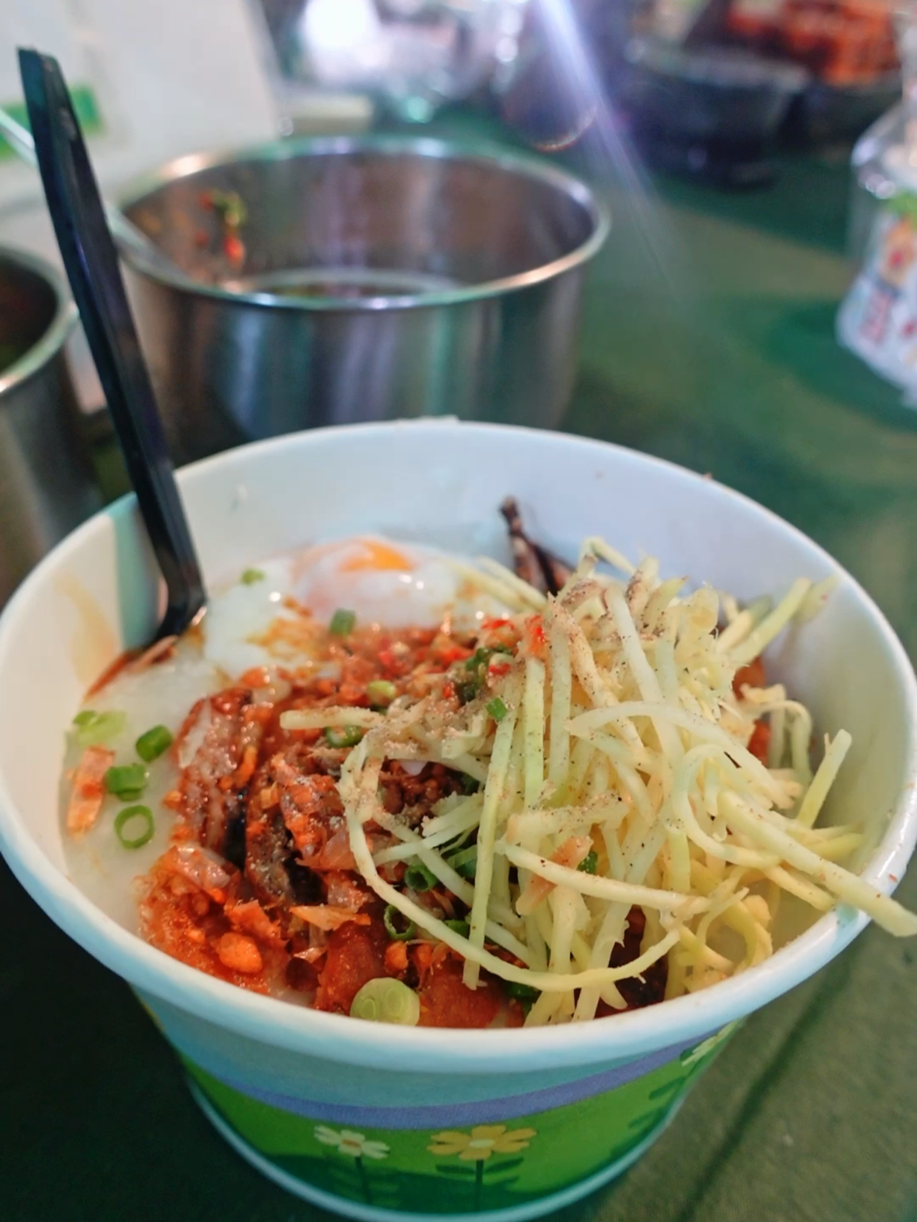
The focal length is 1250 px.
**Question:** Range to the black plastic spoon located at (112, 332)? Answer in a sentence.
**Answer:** From the viewpoint of this photo, the black plastic spoon located at (112, 332) is 22.2 centimeters away.

